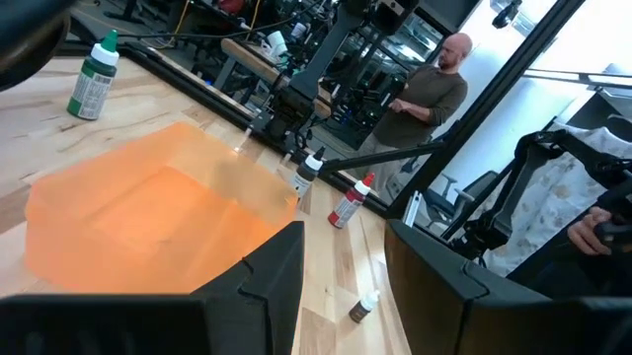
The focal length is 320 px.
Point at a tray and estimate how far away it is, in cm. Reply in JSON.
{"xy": [148, 217], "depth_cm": 35.4}
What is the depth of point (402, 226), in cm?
10.0
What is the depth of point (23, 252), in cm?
24.7
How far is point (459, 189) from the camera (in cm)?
349.5
